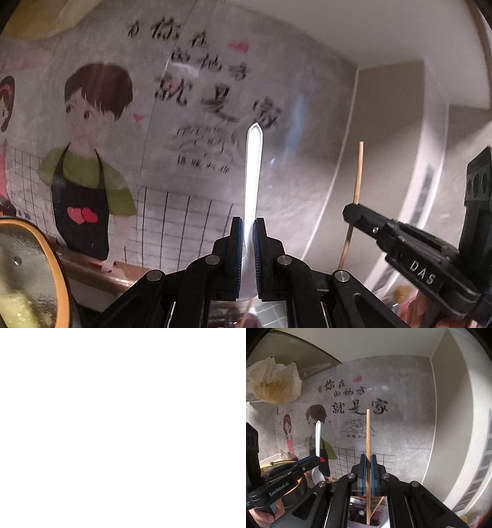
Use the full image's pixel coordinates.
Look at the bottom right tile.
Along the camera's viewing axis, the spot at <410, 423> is 11.9 in out.
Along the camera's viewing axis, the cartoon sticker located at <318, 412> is 16.2 in out.
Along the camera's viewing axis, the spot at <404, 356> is 9.7 in out.
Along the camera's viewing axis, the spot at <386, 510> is 14.0 in out.
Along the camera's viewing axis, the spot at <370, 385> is 12.4 in out.
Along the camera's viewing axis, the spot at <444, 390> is 7.4 in out.
